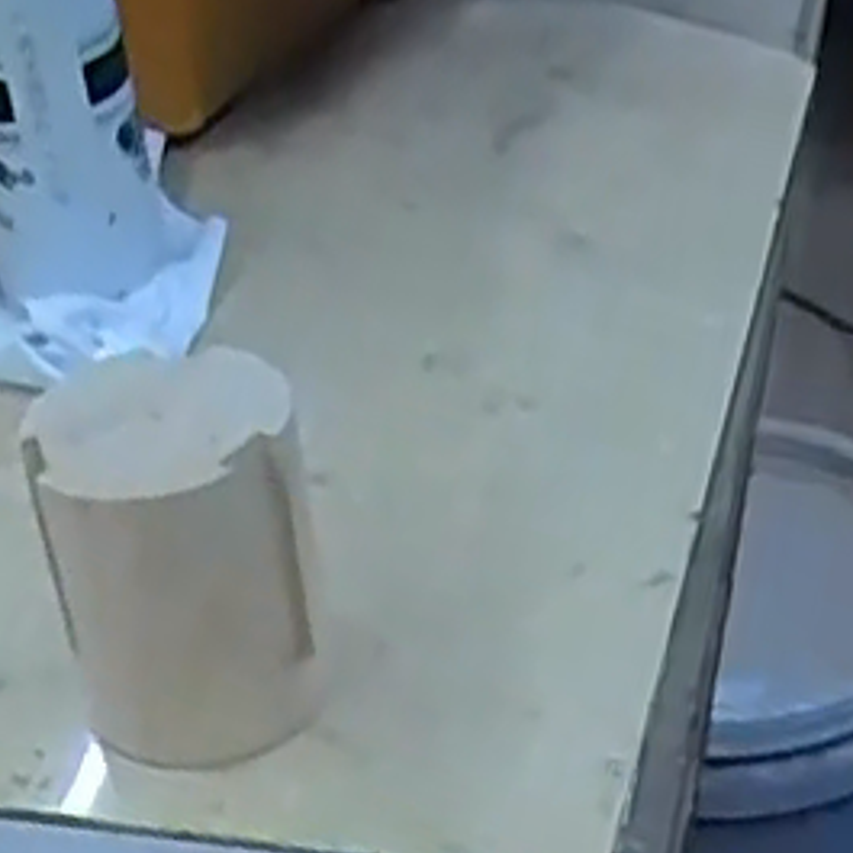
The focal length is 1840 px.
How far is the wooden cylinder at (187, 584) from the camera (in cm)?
54.2
